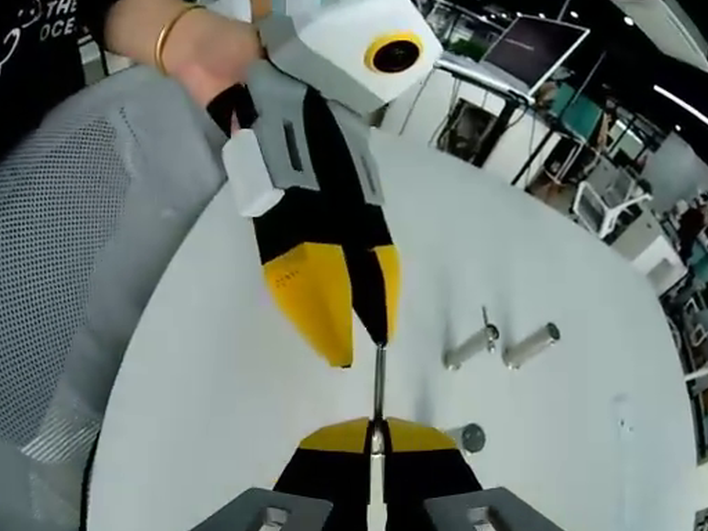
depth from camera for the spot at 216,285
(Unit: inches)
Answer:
8.9 in
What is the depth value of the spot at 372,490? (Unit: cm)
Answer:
15.7 cm
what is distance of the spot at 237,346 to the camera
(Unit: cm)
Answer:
20.1 cm
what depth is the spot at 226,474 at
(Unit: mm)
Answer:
141 mm
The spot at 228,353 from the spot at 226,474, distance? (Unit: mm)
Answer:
90 mm
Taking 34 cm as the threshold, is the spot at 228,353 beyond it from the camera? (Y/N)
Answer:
N
